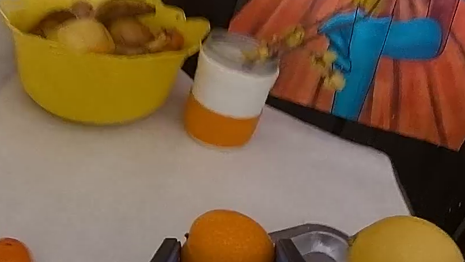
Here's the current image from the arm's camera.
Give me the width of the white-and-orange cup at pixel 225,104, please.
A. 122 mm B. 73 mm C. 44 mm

B

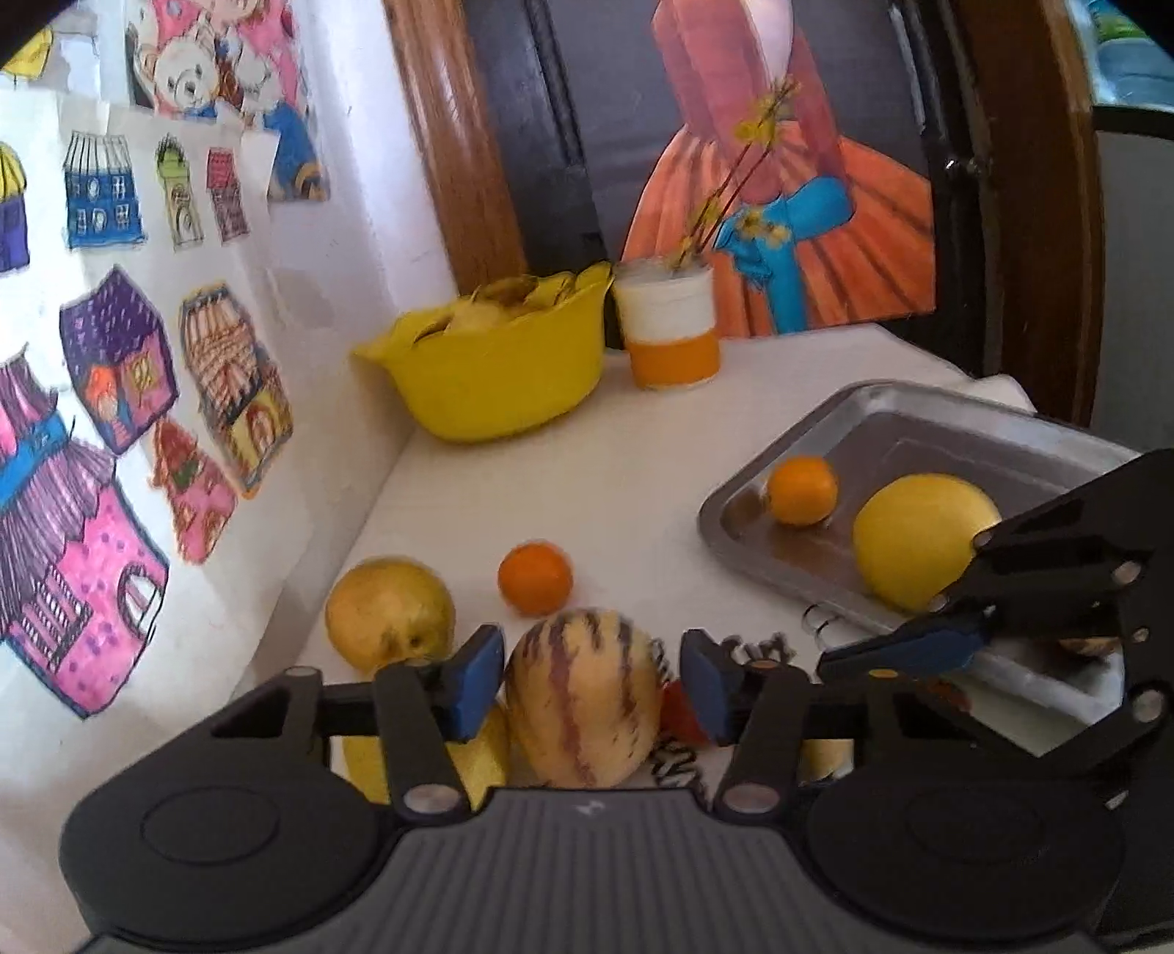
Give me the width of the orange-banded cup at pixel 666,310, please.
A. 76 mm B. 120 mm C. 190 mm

A

